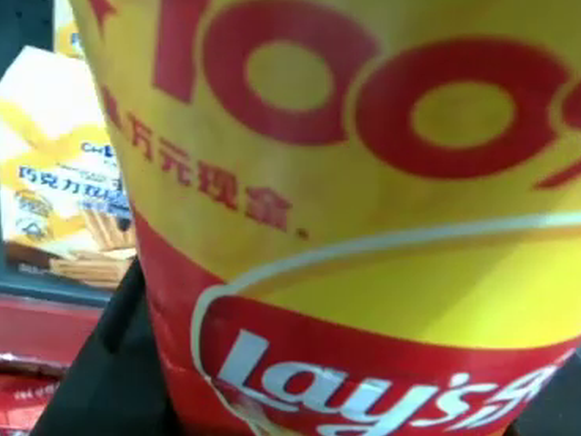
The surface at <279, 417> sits 67 mm from the camera.
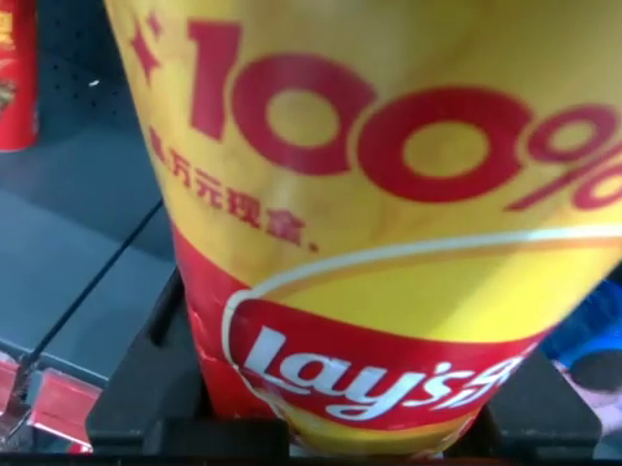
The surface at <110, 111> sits 457 mm from the camera.
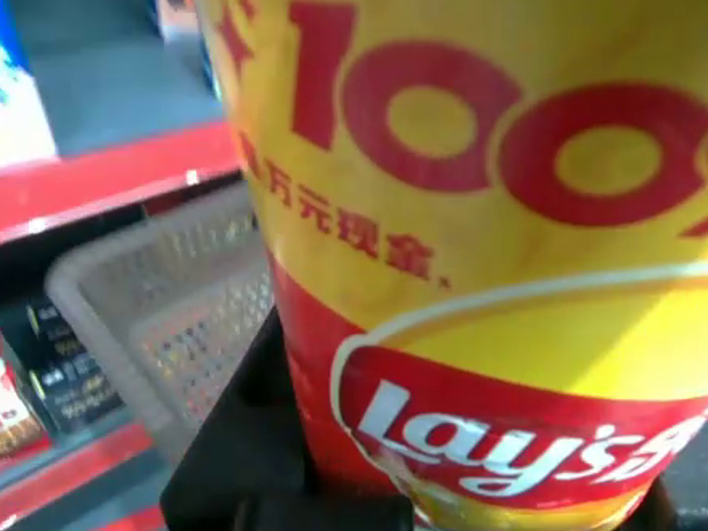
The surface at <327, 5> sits 38 mm from the camera.
